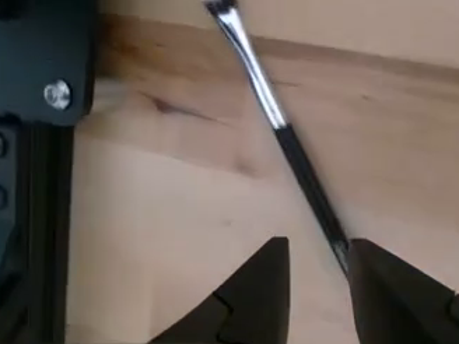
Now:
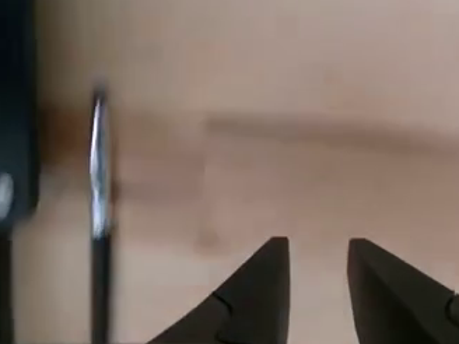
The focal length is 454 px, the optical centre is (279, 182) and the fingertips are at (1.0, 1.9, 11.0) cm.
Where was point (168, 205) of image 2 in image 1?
[214, 125]
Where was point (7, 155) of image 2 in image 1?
[68, 65]
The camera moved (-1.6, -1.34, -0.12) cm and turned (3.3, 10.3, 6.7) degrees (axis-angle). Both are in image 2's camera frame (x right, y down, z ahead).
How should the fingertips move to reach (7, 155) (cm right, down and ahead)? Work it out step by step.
In image 1: (68, 65)
Lens distortion: small
With the camera's turn undone = (68, 65) rotated by (-3.3, -10.3, -6.7) degrees = (-50, 114)
Disparity in x = -50 - 7 = -57 px
Pixels from centre = -50 - 279 = -329 px
Depth = (focal length × move right - pixels from centre × move ahead) / disparity = (454 × (-1.6) - (-329) × (-0.12)) / (-57) = (-726.4 - 39.48) / (-57) = -765.88 / (-57) = 13.4 cm
Right of the camera = (x - centre x) × depth / focal length = (7 - 279) × 13.4 / 454 = -8.0 cm
Down from the camera = (y - centre y) × depth / focal length = (155 - 182) × 13.4 / 454 = -0.8 cm
Offset = (right, down, depth) - fingertips = (-8.0, -0.8, 13.4) - (1.0, 1.9, 11.0) = (-9.0, -2.7, 2.4) cm
Between the fingers? no
